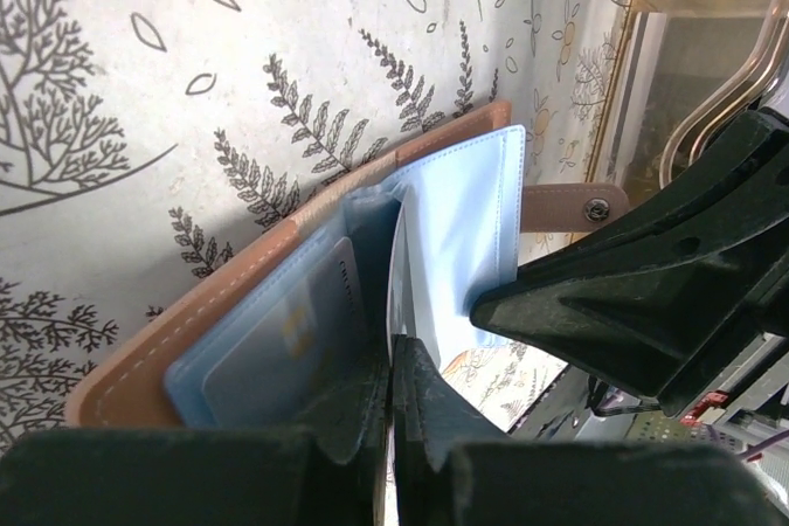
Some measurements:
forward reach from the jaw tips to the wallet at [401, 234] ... 29 mm
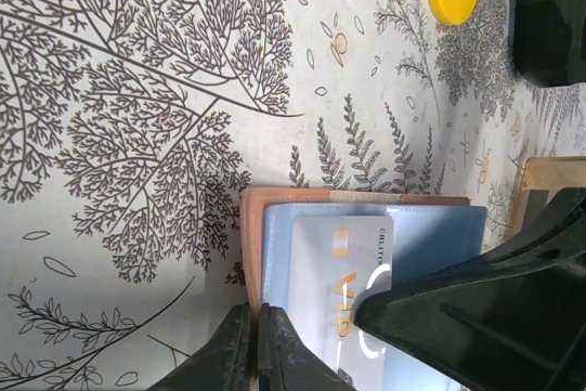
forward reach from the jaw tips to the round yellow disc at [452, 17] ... 155 mm
